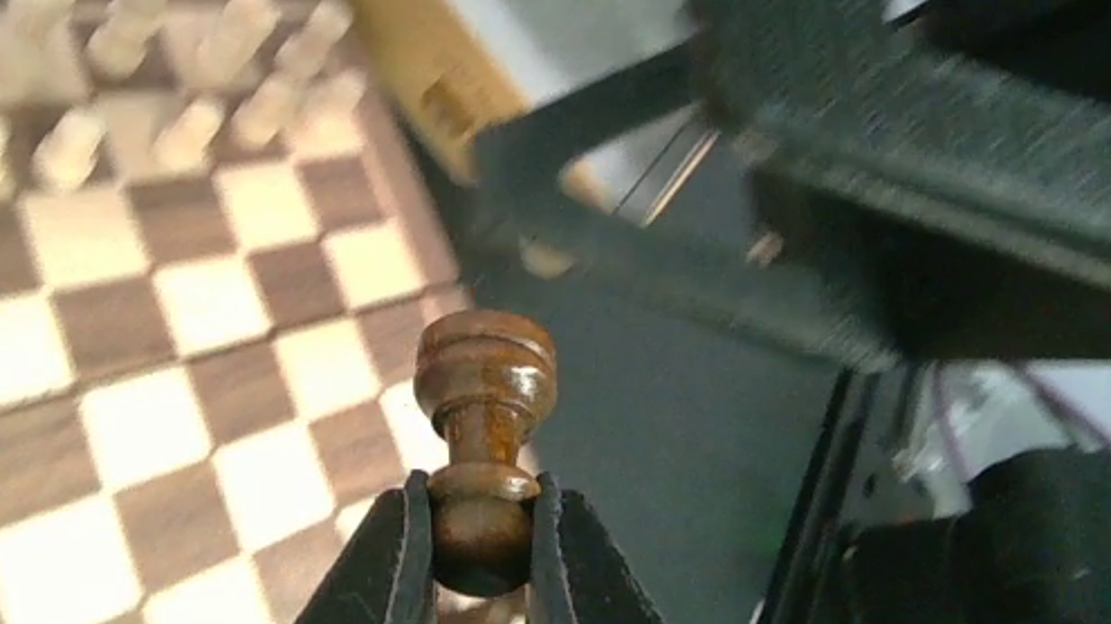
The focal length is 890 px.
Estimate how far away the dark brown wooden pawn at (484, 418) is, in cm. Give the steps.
Real size: about 2.9 cm
Opposite edges: (484, 310), (484, 595)
Size in pixels = 595 - 310 = 285 px
Distance = focal length * real size / size in pixels = 890 * 2.9 / 285 = 9.1 cm
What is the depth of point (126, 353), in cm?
24.9
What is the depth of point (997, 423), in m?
0.622
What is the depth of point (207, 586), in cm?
23.8
